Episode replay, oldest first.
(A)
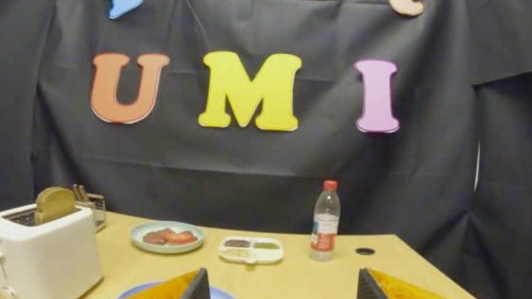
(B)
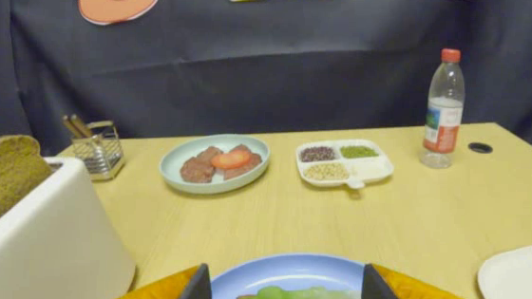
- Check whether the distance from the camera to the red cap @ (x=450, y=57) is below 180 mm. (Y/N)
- N
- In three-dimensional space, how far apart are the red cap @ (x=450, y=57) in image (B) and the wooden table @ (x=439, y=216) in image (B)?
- 294 mm
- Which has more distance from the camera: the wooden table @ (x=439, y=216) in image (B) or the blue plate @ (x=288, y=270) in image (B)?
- The wooden table
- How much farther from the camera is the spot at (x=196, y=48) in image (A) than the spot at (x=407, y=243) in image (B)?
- 752 mm
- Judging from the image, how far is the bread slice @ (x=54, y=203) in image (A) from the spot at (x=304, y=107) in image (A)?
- 880 mm
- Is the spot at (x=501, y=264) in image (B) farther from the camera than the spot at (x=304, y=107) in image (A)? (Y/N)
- N
